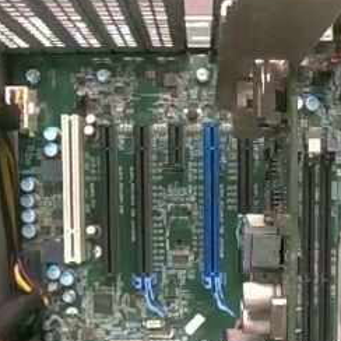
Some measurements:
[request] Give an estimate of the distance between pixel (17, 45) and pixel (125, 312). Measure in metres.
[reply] 0.166 m
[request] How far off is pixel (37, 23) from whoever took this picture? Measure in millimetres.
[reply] 285 mm
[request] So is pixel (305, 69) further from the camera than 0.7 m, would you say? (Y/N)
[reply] N
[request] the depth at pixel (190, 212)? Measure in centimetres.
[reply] 33.3 cm
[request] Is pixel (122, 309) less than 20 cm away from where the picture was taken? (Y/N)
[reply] N
